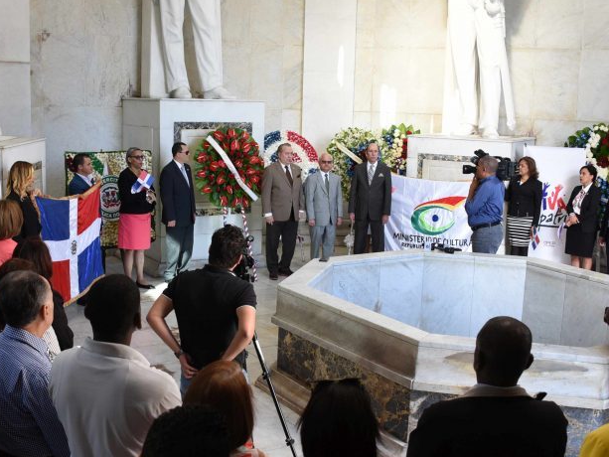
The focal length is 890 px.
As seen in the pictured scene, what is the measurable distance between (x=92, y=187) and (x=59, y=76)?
344cm

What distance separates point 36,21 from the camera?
10.6m

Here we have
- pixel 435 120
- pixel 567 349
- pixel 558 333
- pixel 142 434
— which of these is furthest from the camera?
pixel 435 120

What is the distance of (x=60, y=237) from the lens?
24.0 feet

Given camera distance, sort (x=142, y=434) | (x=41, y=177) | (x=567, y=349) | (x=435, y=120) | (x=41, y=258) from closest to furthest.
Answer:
1. (x=142, y=434)
2. (x=41, y=258)
3. (x=567, y=349)
4. (x=41, y=177)
5. (x=435, y=120)

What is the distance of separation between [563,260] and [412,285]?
11.0 feet

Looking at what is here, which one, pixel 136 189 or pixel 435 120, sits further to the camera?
pixel 435 120

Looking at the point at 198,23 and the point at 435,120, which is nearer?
the point at 198,23

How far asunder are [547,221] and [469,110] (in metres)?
2.12

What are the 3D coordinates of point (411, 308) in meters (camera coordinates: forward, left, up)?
(7.51, -0.90, -0.67)

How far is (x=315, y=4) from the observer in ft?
40.1

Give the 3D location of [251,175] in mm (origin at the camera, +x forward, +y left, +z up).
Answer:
(10295, 609, 613)

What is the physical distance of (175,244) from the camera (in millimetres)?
9798

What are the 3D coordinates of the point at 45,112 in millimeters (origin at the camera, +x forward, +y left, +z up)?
(10803, 3150, 1405)

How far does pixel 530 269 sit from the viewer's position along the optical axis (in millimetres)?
7250

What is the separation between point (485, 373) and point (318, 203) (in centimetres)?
769

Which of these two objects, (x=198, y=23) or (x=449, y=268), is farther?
(x=198, y=23)

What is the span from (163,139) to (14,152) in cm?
315

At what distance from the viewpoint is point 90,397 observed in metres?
2.80

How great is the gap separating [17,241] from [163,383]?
3.21 metres

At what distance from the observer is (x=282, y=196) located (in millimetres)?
10225

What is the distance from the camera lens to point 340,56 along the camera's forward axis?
1239cm

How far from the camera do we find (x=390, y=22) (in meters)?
12.7
